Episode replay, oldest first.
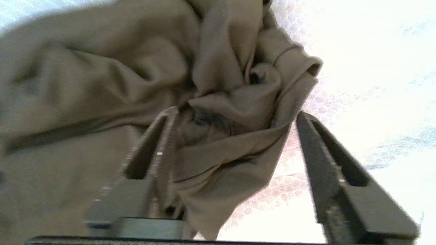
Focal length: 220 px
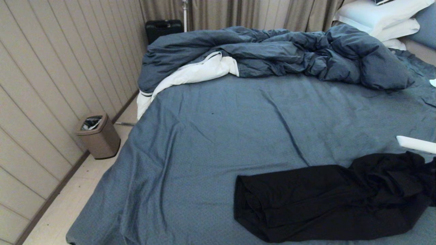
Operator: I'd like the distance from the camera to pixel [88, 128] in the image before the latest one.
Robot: It's about 15.2 centimetres away.
